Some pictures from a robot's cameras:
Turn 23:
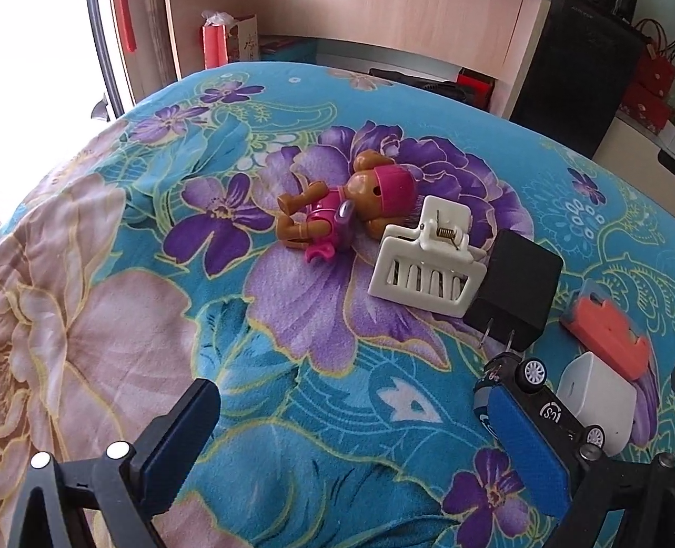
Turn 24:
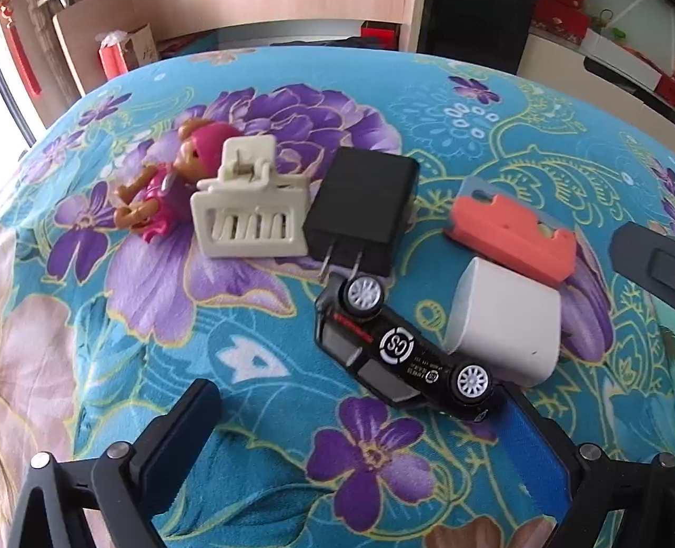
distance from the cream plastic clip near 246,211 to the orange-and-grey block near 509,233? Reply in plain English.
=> I get 0.119 m.
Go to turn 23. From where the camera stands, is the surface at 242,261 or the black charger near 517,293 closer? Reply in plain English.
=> The black charger near 517,293, by the look of it.
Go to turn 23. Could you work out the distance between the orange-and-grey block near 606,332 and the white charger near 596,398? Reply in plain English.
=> Around 0.048 m.
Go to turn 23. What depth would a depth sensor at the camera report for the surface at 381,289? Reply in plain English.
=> It's 0.153 m away.
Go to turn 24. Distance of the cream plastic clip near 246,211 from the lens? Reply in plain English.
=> It's 0.134 m away.
